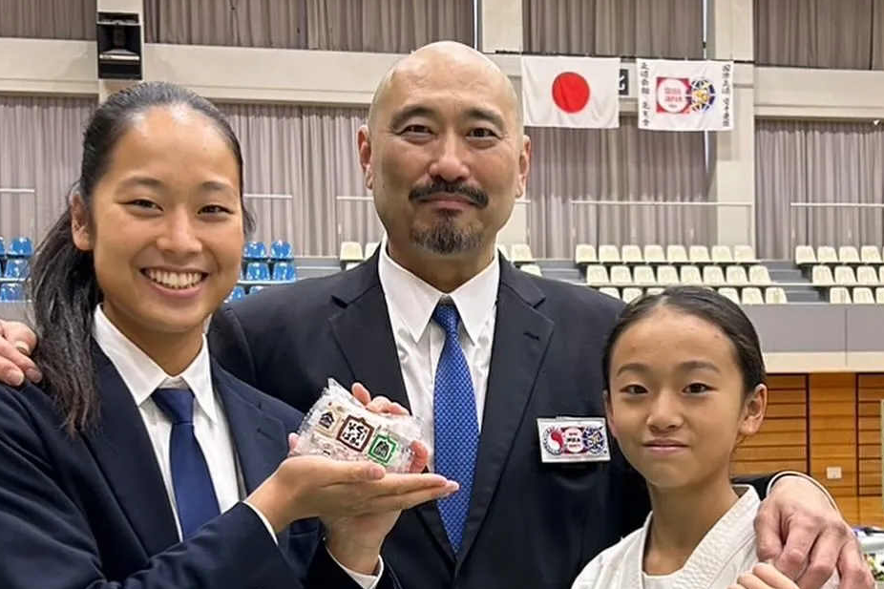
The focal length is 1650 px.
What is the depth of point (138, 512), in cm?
147.2
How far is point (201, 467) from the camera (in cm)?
154.1
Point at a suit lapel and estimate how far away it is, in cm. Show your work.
Pixel: (374, 355)
Endpoints: (348, 275), (451, 558)
Apparent size = sqrt((451 - 348)^2 + (558 - 275)^2) = 301 px
Real size ≈ 33.9 cm
Depth = focal length * real size / apparent size = 1650 * 33.9 / 301 = 185.8 cm
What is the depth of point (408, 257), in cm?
188.0
